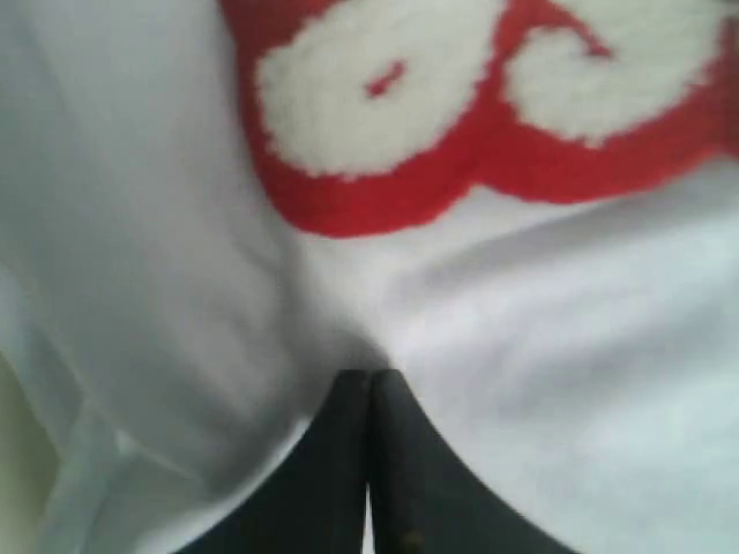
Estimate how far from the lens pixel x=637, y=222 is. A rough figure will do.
The depth is 0.11 m.
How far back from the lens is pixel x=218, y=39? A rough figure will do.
Somewhere near 0.10 m.
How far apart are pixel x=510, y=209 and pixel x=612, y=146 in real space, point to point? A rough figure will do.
Best guess: 0.02 m.
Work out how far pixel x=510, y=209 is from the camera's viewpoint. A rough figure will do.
It's about 0.11 m away.
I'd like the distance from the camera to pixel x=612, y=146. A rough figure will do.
0.10 m, roughly.
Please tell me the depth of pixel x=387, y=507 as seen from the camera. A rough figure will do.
It's 0.08 m away.
